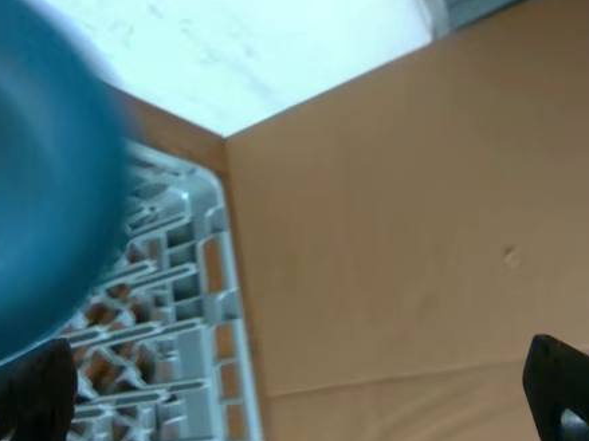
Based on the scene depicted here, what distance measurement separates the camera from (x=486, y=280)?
0.51m

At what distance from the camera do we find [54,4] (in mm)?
399

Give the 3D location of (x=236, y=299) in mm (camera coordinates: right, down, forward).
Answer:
(-61, 84, 464)

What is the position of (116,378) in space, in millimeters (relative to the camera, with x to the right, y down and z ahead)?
(-168, 149, 415)

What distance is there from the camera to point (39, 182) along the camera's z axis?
0.816ft

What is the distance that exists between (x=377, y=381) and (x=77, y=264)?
0.42 m

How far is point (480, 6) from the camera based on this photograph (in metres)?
0.57

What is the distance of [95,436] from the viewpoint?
0.38m

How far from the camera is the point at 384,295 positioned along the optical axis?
564mm

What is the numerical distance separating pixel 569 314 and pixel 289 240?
36.5 centimetres

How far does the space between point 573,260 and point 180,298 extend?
434mm

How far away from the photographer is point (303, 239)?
63.8 cm

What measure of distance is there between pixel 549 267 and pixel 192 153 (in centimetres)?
49.7

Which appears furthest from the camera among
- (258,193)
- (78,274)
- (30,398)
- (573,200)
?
(258,193)

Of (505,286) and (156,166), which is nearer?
(156,166)

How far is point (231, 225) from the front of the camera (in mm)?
694

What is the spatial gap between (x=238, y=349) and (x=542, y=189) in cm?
38.3

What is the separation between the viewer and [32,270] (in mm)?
245

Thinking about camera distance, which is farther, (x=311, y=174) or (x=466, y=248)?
(x=311, y=174)

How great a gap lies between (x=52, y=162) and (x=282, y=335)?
1.465 ft

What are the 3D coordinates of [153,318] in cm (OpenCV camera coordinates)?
(-14.9, 10.4, 46.7)

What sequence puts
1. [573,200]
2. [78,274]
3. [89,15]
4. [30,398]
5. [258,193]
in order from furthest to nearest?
[258,193], [573,200], [89,15], [78,274], [30,398]

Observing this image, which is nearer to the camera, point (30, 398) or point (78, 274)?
point (30, 398)
